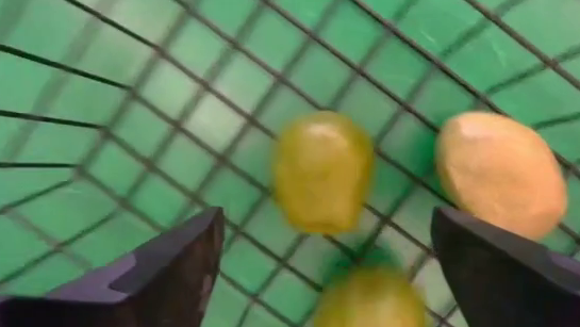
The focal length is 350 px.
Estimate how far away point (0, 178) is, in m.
0.18
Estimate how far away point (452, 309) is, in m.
0.18
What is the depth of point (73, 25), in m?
0.17
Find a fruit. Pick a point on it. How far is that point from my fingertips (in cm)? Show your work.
Where the fingertips would meet: at (338, 228), depth ≈ 10.9 cm
Fruit: at (502, 182), depth ≈ 13.4 cm
Ahead = object depth - fingertip depth = 13.4 - 10.9 = 2.5 cm
Right of the fingertips ≈ 6.7 cm
Down from the fingertips ≈ -1.3 cm
Straight-line distance = sqrt(ahead^2 + right^2 + down^2) = sqrt(2.5^2 + 6.7^2 + (-1.3)^2) = 7.3 cm
